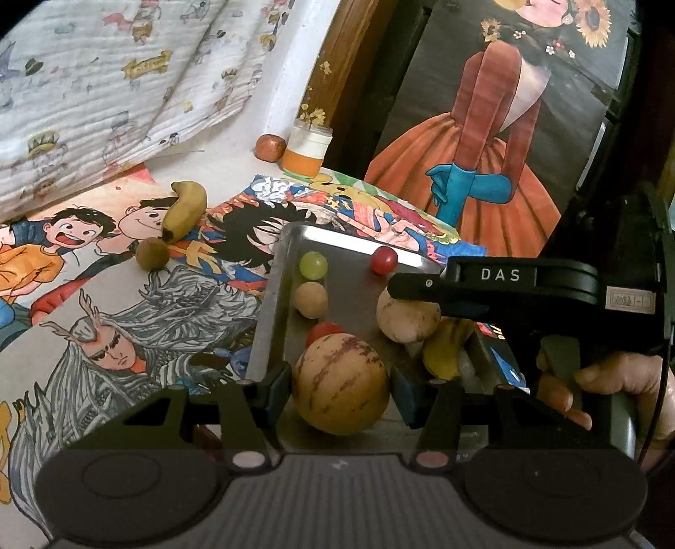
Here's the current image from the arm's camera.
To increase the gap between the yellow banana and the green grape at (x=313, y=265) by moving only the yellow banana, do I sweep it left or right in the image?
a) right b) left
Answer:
a
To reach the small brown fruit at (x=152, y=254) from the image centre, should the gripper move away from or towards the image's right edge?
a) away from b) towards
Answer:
a
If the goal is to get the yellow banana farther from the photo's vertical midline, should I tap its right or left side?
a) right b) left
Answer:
b
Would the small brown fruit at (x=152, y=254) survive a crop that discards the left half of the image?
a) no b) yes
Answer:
a
